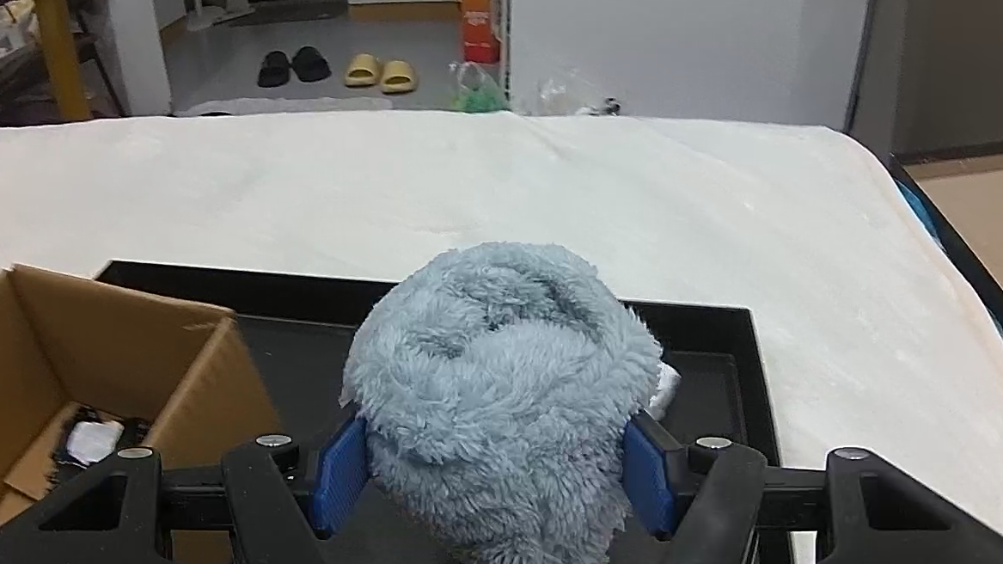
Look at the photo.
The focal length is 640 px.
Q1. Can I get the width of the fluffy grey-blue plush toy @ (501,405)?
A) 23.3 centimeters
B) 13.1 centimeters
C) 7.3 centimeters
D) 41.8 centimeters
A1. C) 7.3 centimeters

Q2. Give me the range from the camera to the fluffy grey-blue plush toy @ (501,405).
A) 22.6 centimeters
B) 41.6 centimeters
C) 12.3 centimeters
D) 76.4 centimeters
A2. C) 12.3 centimeters

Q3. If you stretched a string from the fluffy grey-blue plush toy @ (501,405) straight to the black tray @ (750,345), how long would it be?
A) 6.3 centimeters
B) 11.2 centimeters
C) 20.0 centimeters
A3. C) 20.0 centimeters

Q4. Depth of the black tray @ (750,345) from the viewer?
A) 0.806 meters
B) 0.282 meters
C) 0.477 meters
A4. B) 0.282 meters

